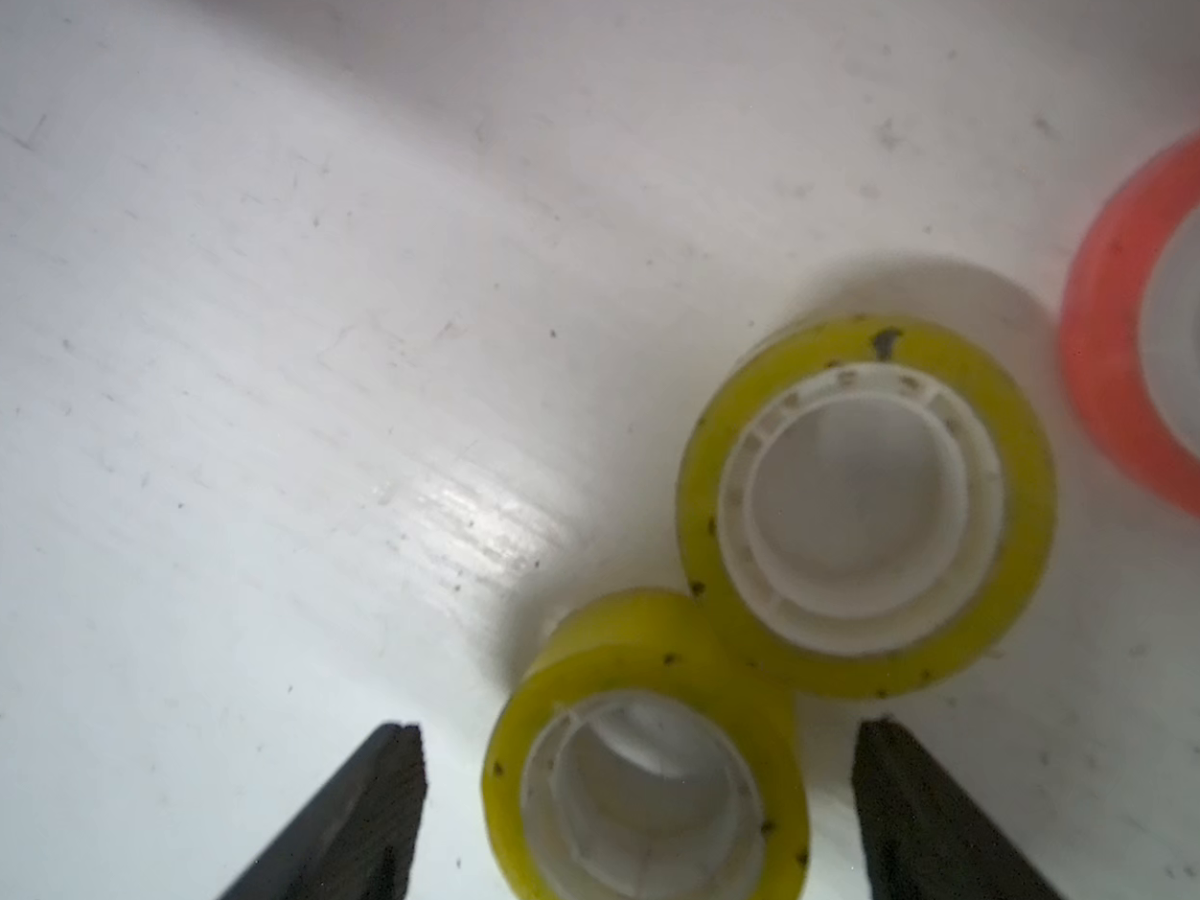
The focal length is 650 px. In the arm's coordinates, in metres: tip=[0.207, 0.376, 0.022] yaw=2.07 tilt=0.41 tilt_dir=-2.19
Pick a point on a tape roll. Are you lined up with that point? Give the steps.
Tape roll: at (646, 810)
Spot straight below the gripper: (652, 699)
Error right in the image: about -0.001 m
Error up in the image: about -0.018 m
Image right, in the arm's axes = (cos(yaw), sin(yaw)) = (cos(2.07), sin(2.07)) = (-0.479, 0.878)
Image up, in the arm's axes = (-sin(yaw), cos(yaw)) = (-0.878, -0.479)
Move = error right * image right + error up * image up = -0.001 * (-0.479, 0.878) + (-0.018) * (-0.878, -0.479) = (0.016, 0.008) m
New position = tip + move = (0.207, 0.376) + (0.016, 0.008) = (0.223, 0.384) m
Length of the move = sqrt(0.016^2 + 0.008^2) = 0.018 m
Lined up (within 0.02 m)? 0.018 < 0.02, so yes
